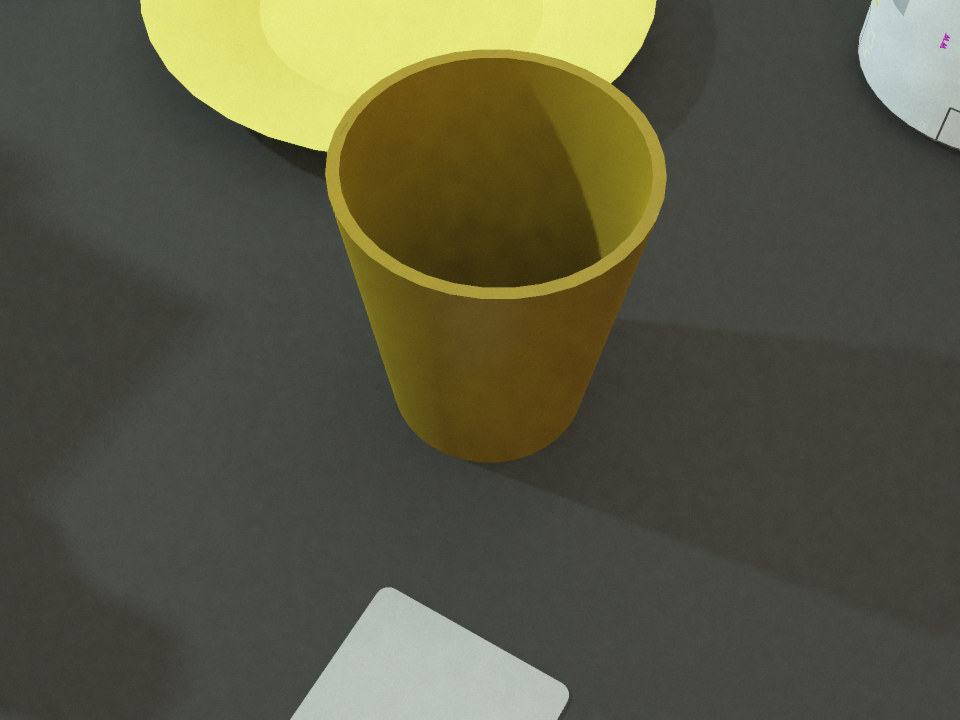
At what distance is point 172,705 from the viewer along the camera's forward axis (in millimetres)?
291

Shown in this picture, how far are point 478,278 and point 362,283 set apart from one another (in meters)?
0.073

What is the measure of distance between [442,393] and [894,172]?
18.4 centimetres

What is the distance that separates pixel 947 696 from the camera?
0.967 feet

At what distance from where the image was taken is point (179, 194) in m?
0.383

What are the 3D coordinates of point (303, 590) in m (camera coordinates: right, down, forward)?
(-0.044, 0.058, 0.308)

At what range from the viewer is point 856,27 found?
1.419 feet

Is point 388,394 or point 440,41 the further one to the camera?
point 440,41

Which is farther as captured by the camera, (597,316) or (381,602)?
(381,602)

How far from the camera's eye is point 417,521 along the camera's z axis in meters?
0.319

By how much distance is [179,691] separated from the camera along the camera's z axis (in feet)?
0.960

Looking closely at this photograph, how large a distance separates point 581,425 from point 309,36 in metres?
0.176

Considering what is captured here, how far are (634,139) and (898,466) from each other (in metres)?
0.121

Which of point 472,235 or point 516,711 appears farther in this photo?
point 472,235

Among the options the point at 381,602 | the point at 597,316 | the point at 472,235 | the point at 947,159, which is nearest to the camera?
the point at 597,316

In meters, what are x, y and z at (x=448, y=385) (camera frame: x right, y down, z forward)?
(-0.007, 0.006, 0.292)

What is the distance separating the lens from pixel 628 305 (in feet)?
1.184

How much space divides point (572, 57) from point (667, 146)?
0.043 metres

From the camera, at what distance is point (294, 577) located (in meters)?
0.310

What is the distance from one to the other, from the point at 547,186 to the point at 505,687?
0.126 m

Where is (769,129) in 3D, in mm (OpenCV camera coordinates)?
(95, -76, 403)

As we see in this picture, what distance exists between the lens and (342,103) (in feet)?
1.301

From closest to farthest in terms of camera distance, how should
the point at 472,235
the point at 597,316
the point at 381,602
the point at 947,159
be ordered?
the point at 597,316 < the point at 381,602 < the point at 472,235 < the point at 947,159
